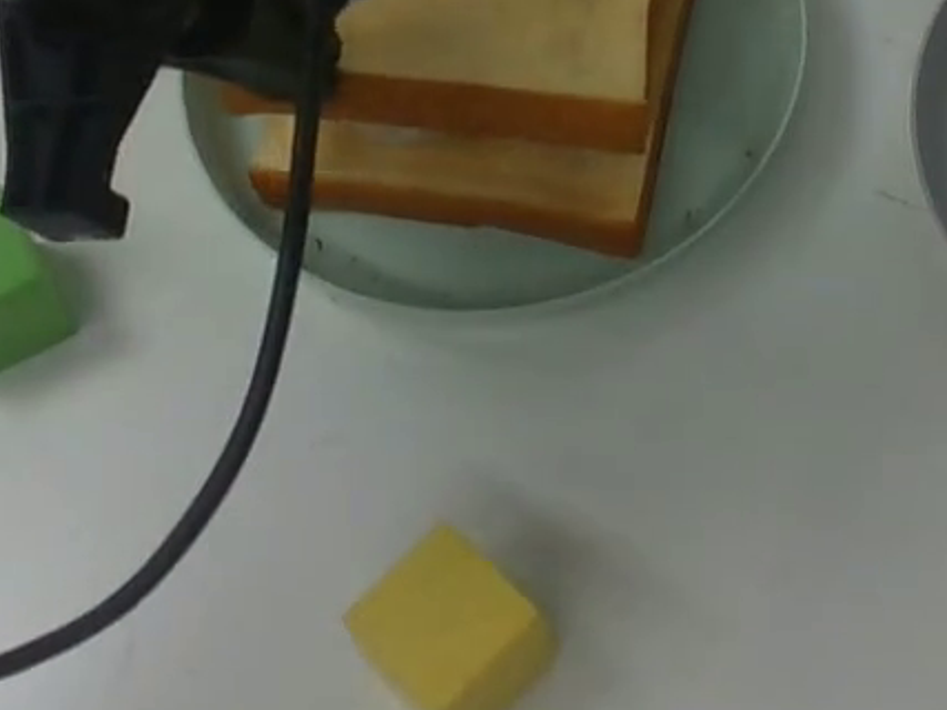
| width of the yellow block | 4.4 cm. |
| camera range to the yellow block | 48.4 cm. |
